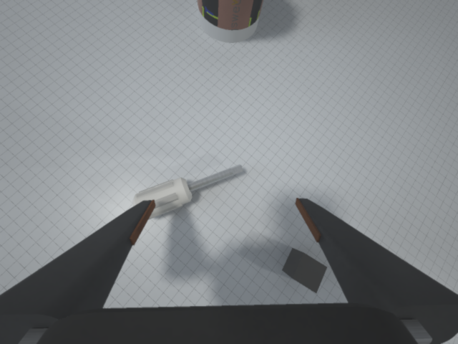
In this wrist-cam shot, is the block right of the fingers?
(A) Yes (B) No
A
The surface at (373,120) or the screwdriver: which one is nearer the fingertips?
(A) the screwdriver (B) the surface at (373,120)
A
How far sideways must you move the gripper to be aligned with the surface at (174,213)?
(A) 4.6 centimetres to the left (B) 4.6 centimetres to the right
A
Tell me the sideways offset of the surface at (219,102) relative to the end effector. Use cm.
0.6 centimetres to the left.
